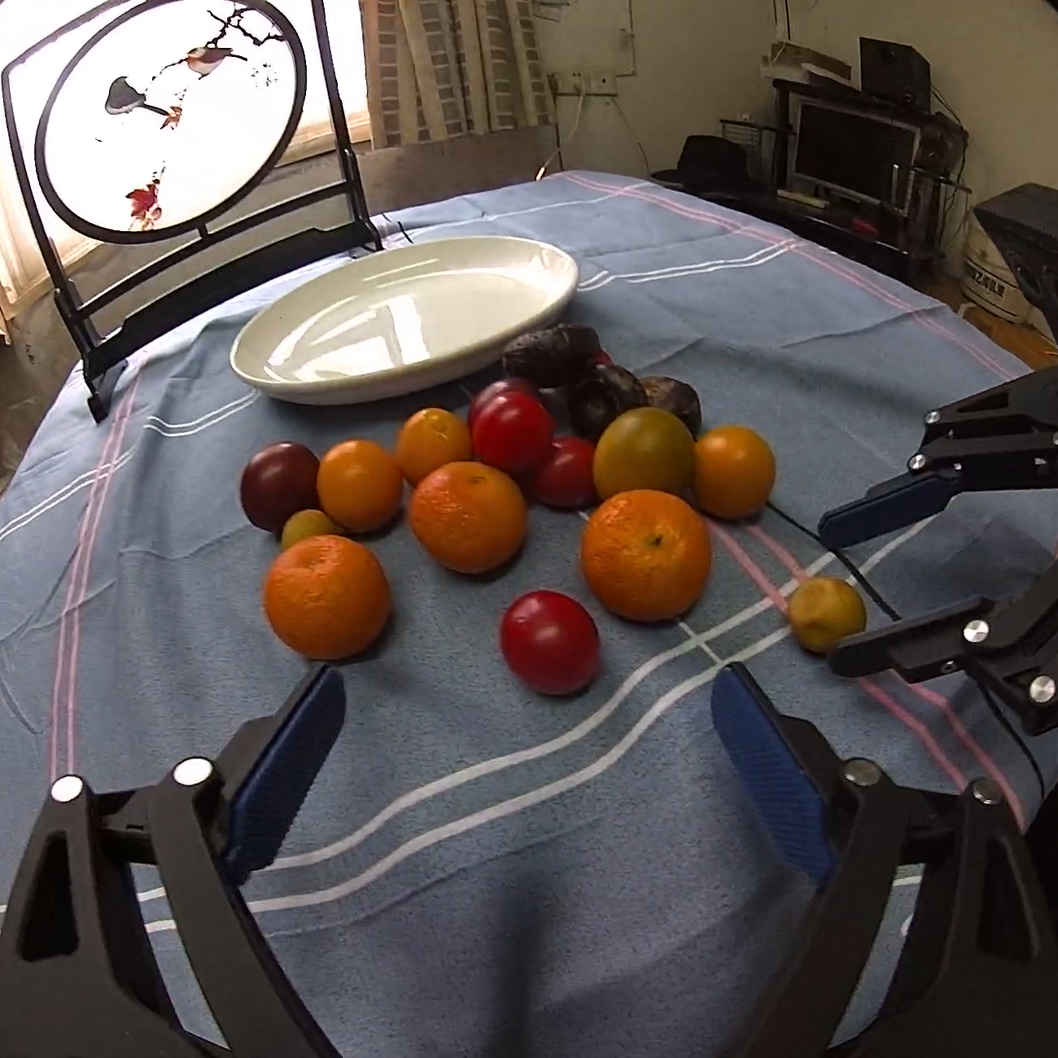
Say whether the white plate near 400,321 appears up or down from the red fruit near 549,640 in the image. Up
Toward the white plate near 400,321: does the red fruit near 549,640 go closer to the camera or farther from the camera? Farther
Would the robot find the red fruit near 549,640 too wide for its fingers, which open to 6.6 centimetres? No
